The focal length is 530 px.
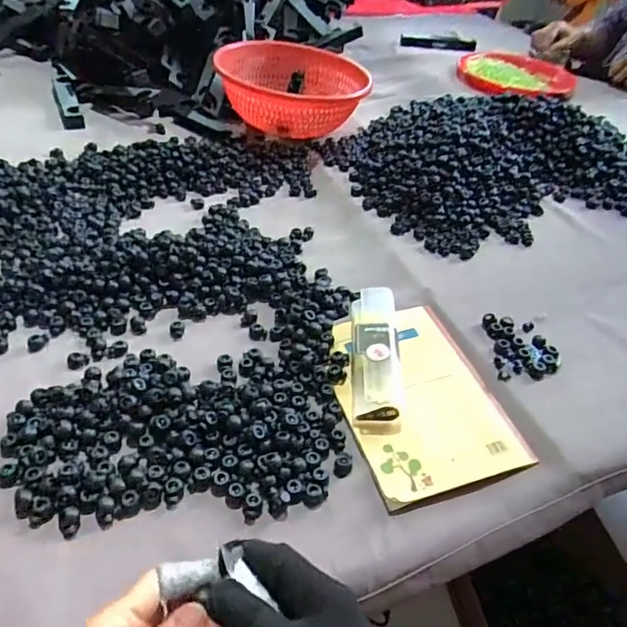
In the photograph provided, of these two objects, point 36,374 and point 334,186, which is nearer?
point 36,374

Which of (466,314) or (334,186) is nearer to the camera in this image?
(466,314)

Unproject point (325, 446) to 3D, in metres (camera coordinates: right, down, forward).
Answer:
(0.010, 0.115, 0.463)

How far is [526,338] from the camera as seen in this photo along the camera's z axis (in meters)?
0.57

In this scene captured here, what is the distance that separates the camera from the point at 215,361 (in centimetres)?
53.9

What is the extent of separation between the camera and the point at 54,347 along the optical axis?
0.53 m

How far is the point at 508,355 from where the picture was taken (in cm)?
54.4

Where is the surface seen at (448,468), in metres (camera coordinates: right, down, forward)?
(0.115, 0.132, 0.453)

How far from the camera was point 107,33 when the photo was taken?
38.46 inches

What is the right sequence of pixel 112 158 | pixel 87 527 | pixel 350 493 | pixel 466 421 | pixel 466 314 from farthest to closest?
pixel 112 158
pixel 466 314
pixel 466 421
pixel 350 493
pixel 87 527

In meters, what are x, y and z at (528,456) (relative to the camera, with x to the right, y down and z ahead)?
(0.189, 0.125, 0.467)

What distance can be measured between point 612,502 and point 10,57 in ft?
5.40

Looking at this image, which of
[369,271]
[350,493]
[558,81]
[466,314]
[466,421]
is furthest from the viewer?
[558,81]

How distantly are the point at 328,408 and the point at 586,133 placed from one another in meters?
0.74

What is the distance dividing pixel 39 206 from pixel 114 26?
47.2 cm

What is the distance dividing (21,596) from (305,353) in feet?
0.97

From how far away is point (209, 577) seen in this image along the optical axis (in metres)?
0.32

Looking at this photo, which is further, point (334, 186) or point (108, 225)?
point (334, 186)

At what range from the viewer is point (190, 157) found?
0.81 metres

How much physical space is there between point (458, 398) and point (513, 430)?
0.189 ft

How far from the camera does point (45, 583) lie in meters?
0.37

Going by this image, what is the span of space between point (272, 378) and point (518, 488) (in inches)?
9.37

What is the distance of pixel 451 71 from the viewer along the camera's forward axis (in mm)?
1302
